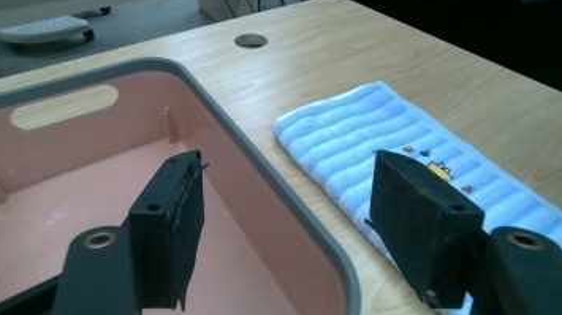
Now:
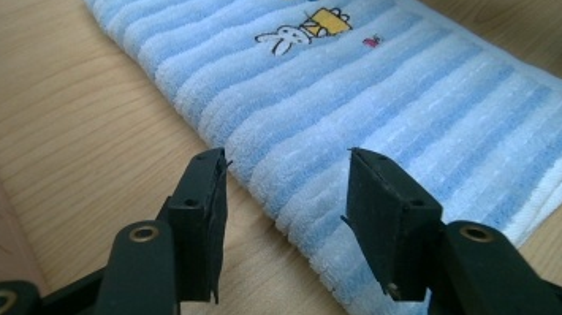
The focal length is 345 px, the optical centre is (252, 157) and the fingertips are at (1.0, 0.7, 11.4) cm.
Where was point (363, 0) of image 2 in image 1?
[458, 159]
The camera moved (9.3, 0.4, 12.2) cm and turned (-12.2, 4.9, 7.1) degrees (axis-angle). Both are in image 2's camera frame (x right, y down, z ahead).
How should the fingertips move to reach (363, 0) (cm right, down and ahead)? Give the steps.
In image 1: (458, 159)
Lens distortion: small
With the camera's turn undone = (458, 159) rotated by (12.2, -4.9, -7.1) degrees = (419, 63)
Disparity in y = 63 - 0 = 63 px
Pixels from centre = 63 - 157 = -94 px
Depth = (focal length * move down - pixels from centre * move ahead) / disparity = (345 * 0.4 - (-94) * 12.2) / 63 = (138 - (-1146.8)) / 63 = 1284.8 / 63 = 20.4 cm
Right of the camera = (x - centre x) * depth / focal length = (363 - 252) * 20.4 / 345 = 6.6 cm
Down from the camera = (y - centre y) * depth / focal length = (0 - 157) * 20.4 / 345 = -9.3 cm
From the fingertips = (right, down, depth) - fingertips = (6.6, -9.3, 20.4) - (1.0, 0.7, 11.4) = (5.6, -10.0, 9.0) cm
Between the fingers? no
